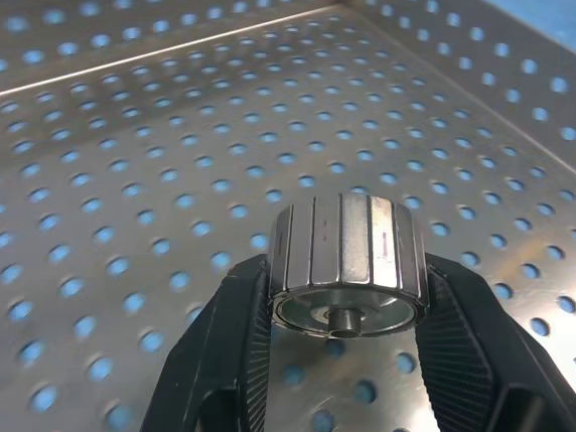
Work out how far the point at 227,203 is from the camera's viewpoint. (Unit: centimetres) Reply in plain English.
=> It's 14.9 cm away.
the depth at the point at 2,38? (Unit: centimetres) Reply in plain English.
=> Maybe 16.6 cm.
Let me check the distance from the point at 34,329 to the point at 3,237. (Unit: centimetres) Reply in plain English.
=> My estimate is 3.9 cm.
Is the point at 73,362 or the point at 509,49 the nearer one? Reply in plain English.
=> Looks like the point at 73,362.
